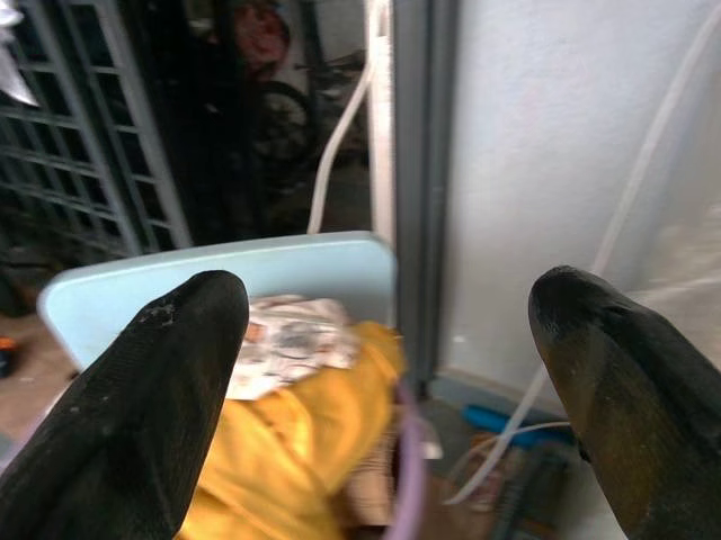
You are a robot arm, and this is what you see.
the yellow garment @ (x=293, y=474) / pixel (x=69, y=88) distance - 1.13m.
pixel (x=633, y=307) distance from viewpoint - 0.08m.
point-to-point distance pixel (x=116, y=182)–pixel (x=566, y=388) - 1.34m.
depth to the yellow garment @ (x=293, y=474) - 0.26m.
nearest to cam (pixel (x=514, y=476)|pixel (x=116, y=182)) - Pixel (x=514, y=476).
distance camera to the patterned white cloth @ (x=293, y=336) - 0.31m.
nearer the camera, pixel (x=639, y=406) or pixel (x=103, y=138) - Pixel (x=639, y=406).
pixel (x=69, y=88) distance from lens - 1.04m.
